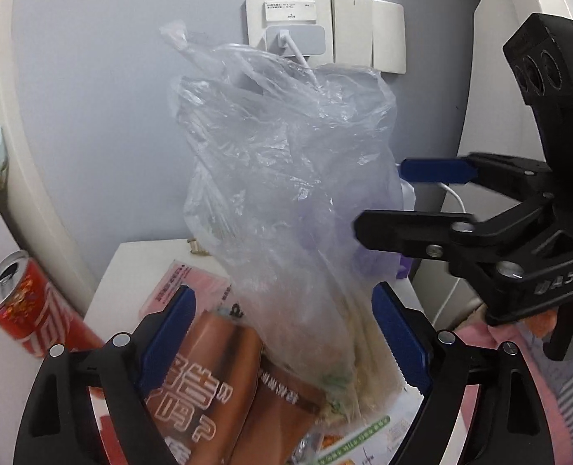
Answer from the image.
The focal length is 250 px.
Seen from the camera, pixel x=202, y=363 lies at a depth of 17.1 centimeters.
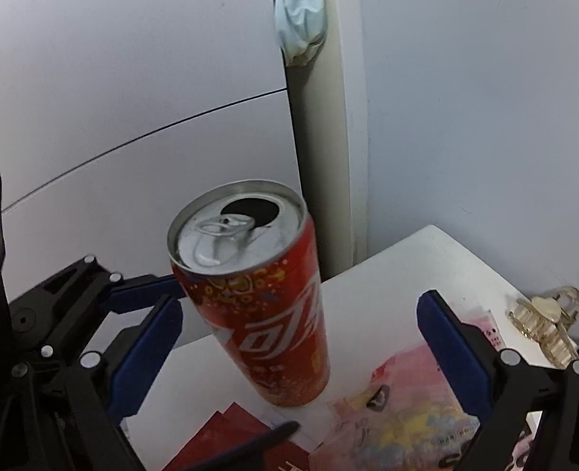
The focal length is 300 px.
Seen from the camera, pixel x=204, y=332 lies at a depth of 44.4 centimeters.
